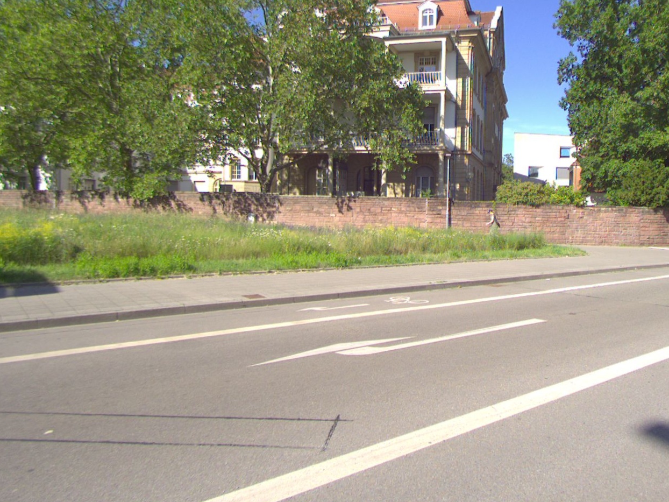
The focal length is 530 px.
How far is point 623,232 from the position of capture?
97.1 ft

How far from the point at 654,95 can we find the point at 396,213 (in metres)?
17.1

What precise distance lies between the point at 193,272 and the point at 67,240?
294cm

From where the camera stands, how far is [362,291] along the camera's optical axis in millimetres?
11034

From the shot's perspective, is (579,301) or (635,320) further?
(579,301)

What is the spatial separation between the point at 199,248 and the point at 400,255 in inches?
242

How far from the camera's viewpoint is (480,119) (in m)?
47.4

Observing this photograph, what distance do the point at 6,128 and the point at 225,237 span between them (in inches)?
1296

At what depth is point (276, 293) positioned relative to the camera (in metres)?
10.3

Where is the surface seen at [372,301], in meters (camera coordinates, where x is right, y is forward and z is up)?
(0.73, 10.11, -0.91)

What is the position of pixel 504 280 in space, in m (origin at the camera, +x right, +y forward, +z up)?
(4.44, 13.55, -0.75)

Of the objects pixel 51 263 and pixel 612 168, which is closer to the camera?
pixel 51 263

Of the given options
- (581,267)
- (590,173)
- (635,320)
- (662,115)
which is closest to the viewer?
(635,320)

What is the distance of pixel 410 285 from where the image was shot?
11.8 meters

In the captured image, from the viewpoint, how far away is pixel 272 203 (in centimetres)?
3292

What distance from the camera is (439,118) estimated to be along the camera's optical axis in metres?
41.6

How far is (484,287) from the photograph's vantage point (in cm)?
1238

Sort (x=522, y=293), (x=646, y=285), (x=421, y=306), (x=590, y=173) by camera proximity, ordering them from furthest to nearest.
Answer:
(x=590, y=173), (x=646, y=285), (x=522, y=293), (x=421, y=306)

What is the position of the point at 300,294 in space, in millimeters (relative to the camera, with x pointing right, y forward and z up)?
(-614, 10253, -782)

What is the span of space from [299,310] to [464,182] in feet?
113

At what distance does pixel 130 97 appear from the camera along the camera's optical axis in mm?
29880

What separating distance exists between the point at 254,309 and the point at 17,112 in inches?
1406

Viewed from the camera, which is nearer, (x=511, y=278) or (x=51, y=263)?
(x=51, y=263)
